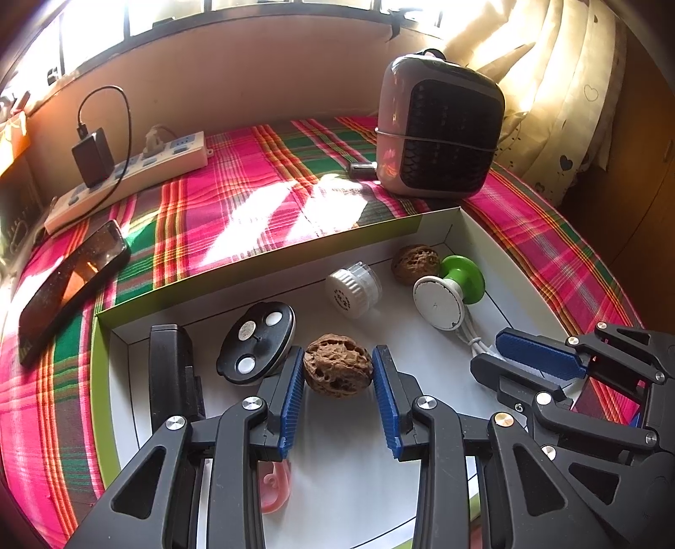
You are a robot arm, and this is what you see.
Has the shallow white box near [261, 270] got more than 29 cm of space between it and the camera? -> No.
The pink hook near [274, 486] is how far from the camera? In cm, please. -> 8.8
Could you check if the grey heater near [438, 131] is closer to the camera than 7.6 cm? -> No.
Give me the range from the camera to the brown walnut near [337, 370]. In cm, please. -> 10.2
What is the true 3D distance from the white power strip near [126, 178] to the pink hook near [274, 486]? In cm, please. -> 32.2
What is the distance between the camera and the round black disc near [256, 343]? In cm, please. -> 11.1
